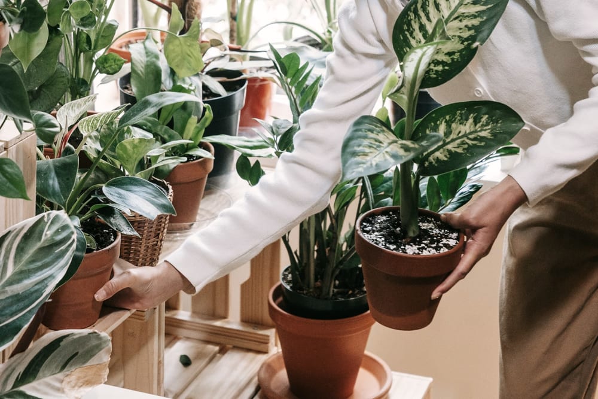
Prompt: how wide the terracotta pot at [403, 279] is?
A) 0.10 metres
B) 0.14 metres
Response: B) 0.14 metres

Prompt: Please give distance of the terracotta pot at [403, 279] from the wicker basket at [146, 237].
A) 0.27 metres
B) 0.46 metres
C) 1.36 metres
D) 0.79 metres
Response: B) 0.46 metres

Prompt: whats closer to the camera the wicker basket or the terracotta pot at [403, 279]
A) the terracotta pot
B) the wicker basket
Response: A) the terracotta pot

